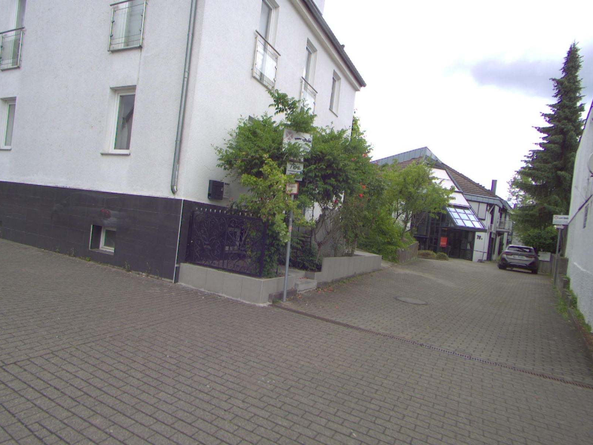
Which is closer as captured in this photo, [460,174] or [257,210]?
[257,210]

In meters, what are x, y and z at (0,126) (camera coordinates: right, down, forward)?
(-8.38, -2.61, 10.09)

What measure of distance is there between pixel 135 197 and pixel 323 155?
393 cm

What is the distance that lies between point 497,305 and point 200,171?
7.89 meters

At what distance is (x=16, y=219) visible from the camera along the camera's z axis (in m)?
9.30

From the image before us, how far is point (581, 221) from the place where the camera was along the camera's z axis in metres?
11.2

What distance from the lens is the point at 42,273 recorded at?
250 inches

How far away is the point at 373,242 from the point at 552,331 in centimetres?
1139

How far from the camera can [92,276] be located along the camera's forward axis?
667cm

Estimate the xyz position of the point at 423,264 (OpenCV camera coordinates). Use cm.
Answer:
(630, 205, 1848)

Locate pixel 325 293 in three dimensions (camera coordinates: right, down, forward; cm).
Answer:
(63, 148, 789)

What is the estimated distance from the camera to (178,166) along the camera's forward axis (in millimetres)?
6965

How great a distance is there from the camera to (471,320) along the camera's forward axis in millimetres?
7238

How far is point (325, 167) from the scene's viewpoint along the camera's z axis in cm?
679

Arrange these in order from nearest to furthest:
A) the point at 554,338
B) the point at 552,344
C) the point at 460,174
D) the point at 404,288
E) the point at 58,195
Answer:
the point at 552,344 < the point at 554,338 < the point at 58,195 < the point at 404,288 < the point at 460,174

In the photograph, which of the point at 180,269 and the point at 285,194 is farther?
the point at 180,269

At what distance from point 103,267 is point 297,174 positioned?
4.68 metres

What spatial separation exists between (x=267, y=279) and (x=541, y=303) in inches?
323

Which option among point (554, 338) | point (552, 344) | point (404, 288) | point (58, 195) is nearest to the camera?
point (552, 344)

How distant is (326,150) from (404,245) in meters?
11.7

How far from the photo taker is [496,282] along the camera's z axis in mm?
14693

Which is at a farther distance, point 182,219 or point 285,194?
point 182,219

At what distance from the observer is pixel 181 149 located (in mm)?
6963
